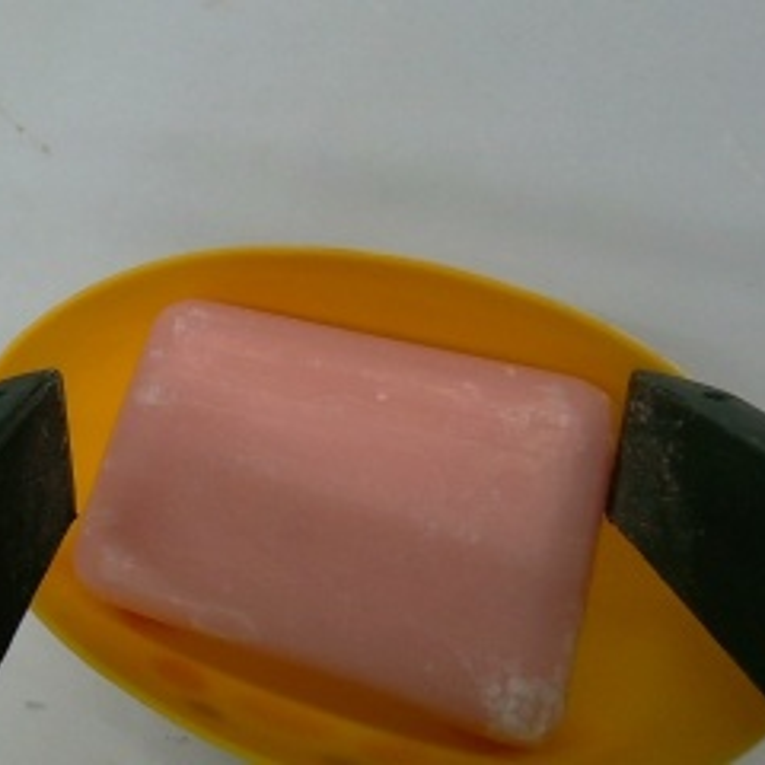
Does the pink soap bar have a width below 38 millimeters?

No.

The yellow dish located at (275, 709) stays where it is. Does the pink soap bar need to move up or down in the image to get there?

Down.

